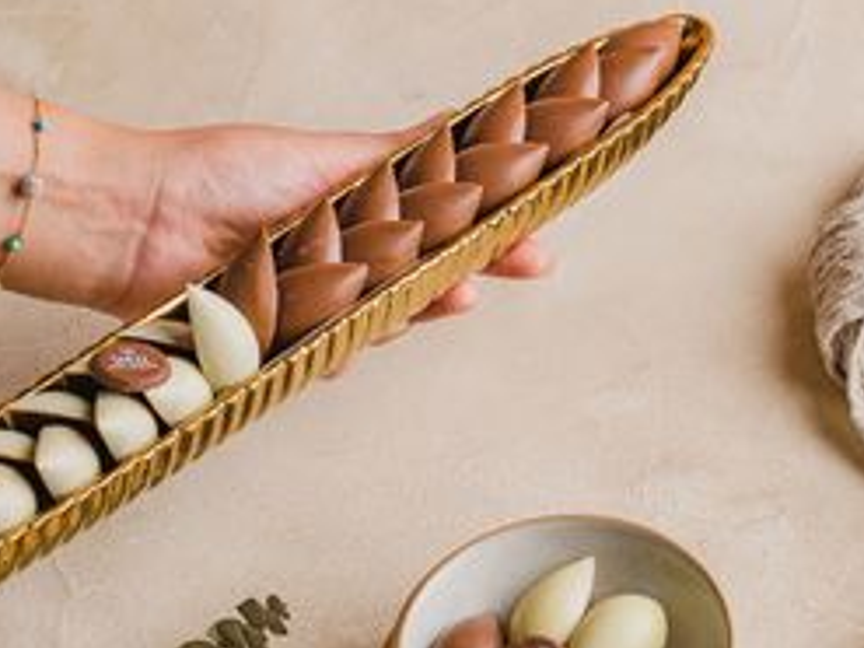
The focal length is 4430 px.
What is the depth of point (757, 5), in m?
1.59
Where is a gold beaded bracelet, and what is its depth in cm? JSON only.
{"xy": [26, 204], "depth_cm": 138.7}
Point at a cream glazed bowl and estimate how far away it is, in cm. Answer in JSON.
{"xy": [617, 569], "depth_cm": 136.7}
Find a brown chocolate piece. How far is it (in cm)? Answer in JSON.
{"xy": [253, 288], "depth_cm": 134.2}
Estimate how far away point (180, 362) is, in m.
1.32
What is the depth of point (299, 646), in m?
1.39
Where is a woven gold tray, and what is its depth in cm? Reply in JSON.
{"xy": [278, 369], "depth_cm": 132.5}
